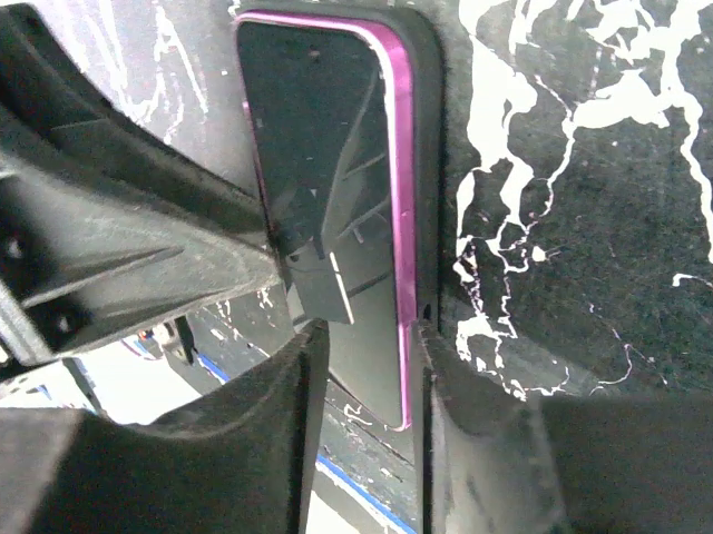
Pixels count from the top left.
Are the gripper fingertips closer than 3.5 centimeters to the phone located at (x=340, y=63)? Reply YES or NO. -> NO.
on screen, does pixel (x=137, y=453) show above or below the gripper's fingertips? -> Below.
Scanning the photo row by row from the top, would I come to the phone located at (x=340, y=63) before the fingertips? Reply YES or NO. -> YES.
